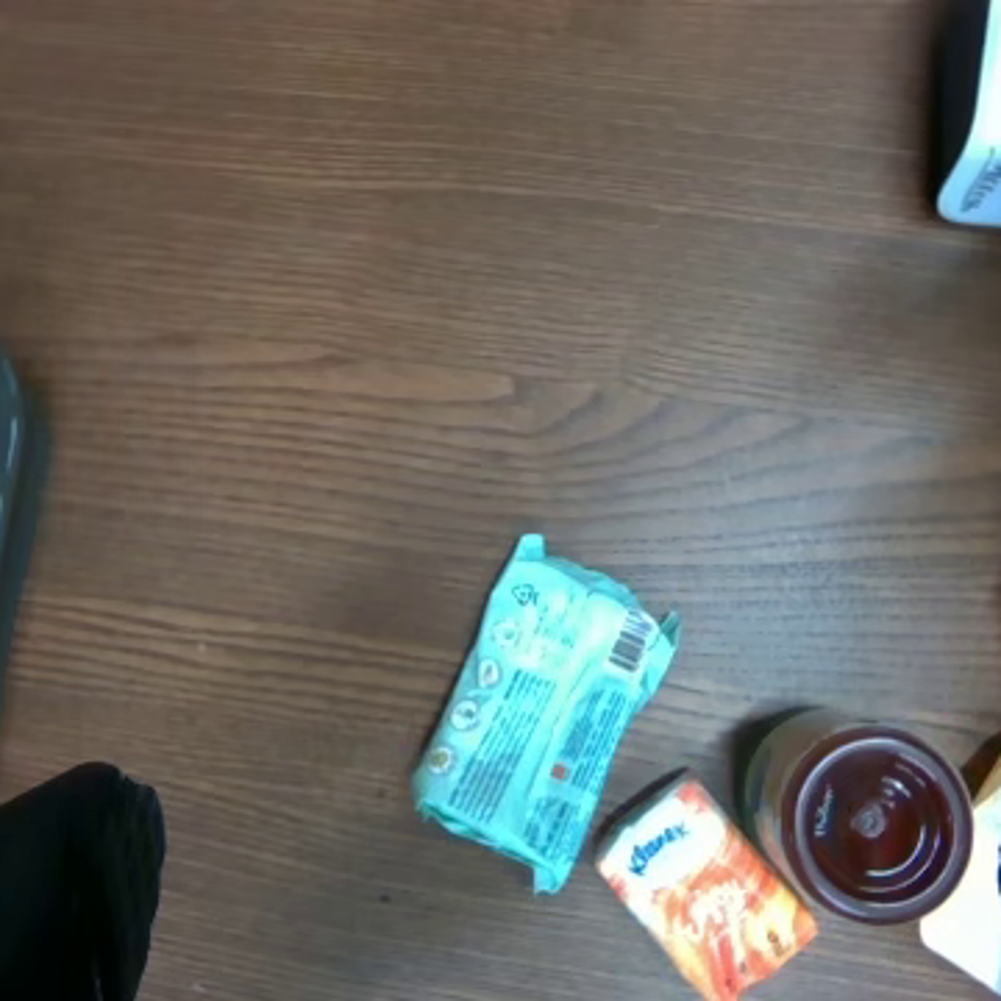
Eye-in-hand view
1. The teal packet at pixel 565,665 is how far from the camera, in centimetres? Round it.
36 centimetres or so.
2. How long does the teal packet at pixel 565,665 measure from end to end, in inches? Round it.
About 4 inches.
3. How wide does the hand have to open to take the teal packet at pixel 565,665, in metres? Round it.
The teal packet at pixel 565,665: about 0.07 metres.
